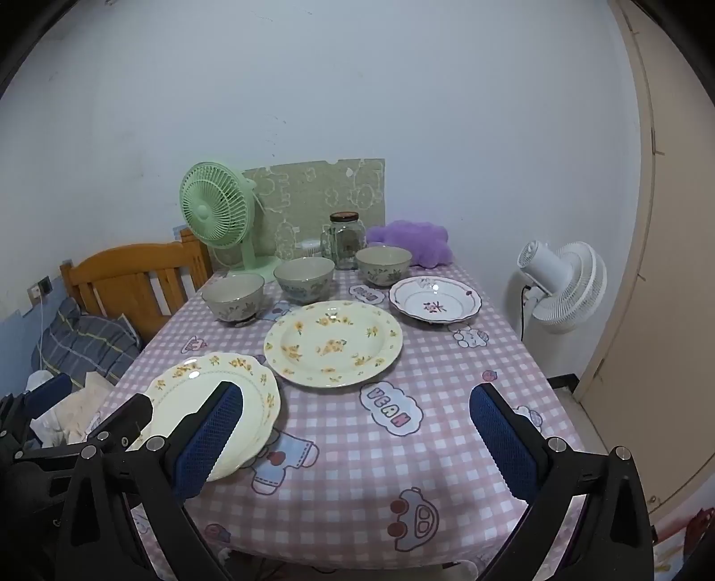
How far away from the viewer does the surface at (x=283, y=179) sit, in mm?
Its depth is about 684mm.
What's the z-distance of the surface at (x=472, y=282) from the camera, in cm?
Roughly 61.2cm from the viewpoint.
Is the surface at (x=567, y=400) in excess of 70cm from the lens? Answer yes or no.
yes
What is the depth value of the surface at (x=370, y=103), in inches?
Estimated at 22.7in.
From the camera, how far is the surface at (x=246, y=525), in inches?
The camera is 7.4in from the surface at (x=246, y=525).
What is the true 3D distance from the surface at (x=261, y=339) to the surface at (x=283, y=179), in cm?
Around 46.6cm.
